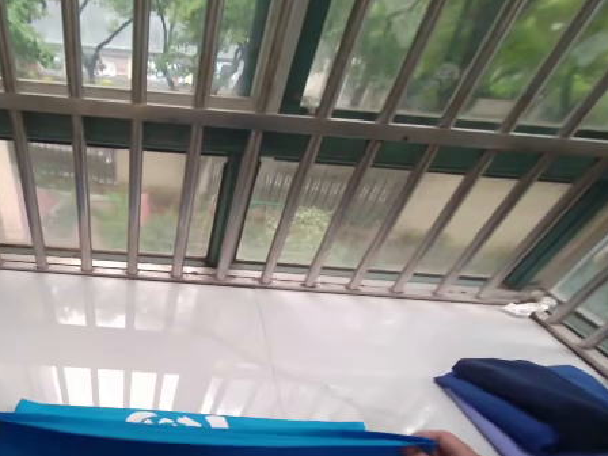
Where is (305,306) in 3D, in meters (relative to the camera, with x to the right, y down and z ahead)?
(0.005, 0.238, 0.993)

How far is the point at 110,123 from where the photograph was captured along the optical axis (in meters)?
0.765

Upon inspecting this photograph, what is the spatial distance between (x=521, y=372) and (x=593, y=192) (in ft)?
1.789

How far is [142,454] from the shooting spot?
0.346 meters

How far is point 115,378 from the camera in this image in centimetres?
113.1

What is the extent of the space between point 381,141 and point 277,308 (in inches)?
18.56

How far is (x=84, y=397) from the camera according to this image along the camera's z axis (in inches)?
46.92

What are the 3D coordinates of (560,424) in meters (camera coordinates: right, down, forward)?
(0.357, 0.372, 0.654)

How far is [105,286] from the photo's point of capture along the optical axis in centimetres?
88.6

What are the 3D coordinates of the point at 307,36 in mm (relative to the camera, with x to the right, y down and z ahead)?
(-14, -371, 788)

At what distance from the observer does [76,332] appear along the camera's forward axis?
3.199 feet

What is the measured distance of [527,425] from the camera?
0.635 metres

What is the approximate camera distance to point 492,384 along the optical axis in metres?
0.696

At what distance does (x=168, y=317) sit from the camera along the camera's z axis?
100.2 cm
